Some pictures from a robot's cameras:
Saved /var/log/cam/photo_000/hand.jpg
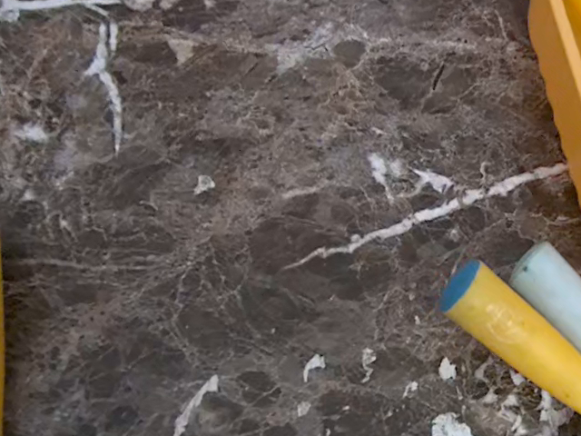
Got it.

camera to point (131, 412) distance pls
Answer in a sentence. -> I'd say 0.293 m.
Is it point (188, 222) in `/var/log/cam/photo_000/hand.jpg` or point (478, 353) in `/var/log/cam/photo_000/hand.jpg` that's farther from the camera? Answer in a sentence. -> Point (188, 222) in `/var/log/cam/photo_000/hand.jpg` is further away.
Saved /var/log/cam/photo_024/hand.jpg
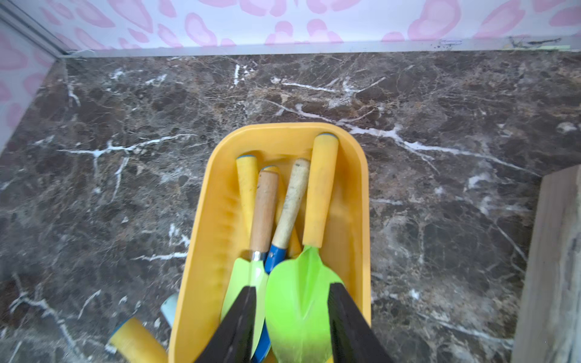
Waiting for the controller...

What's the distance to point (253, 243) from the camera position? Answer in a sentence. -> I'd estimate 0.211 m.
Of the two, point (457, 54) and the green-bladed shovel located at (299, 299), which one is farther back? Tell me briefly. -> Point (457, 54).
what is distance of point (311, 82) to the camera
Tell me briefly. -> 0.303 m, roughly.
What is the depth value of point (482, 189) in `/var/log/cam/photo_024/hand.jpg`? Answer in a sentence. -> It's roughly 0.218 m from the lens.
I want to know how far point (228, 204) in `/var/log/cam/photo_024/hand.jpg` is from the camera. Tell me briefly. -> Somewhere near 0.244 m.
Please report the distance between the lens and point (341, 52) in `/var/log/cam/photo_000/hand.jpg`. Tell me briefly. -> Roughly 0.355 m.
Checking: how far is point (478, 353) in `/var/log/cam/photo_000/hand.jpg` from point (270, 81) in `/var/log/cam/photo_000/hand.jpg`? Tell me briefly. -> Around 0.172 m.
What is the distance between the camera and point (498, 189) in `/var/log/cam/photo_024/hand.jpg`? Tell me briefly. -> About 0.215 m from the camera.
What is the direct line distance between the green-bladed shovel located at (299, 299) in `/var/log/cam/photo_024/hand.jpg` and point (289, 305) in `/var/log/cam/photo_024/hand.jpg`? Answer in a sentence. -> That's roughly 0.011 m.
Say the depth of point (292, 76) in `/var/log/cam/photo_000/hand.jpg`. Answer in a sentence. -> I'd say 0.352 m.
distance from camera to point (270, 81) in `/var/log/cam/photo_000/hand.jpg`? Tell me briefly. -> 0.353 m or so.
